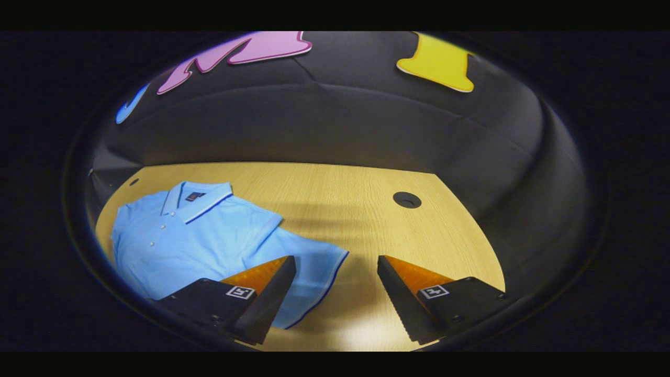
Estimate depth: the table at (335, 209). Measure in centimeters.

The table at (335, 209) sits about 27.6 cm away.

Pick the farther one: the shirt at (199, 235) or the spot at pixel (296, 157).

The spot at pixel (296, 157) is further.

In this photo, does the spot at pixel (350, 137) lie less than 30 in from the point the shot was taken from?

Yes

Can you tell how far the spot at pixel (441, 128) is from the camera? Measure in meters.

Somewhere near 0.300 m.

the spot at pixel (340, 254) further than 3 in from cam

Yes

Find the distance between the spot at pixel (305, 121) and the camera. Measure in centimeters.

That's 30.3 cm.

